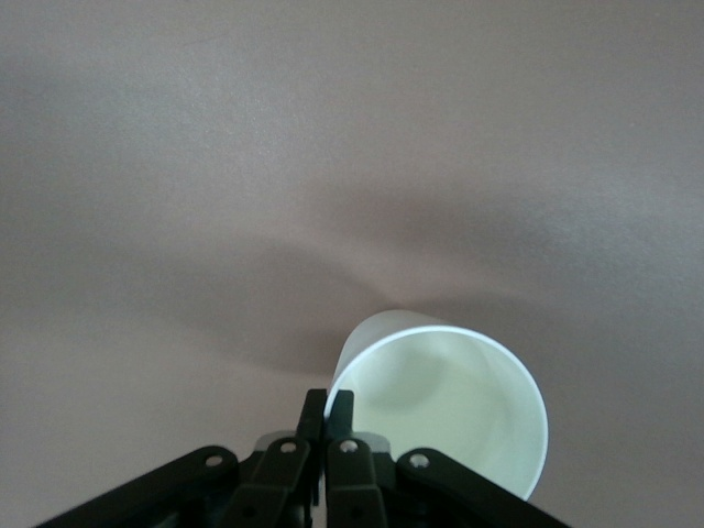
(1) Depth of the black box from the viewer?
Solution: not in view
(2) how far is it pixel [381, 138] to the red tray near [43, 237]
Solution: no red tray visible
(3) Estimate depth: the cup wall.
Solution: 23.0 cm
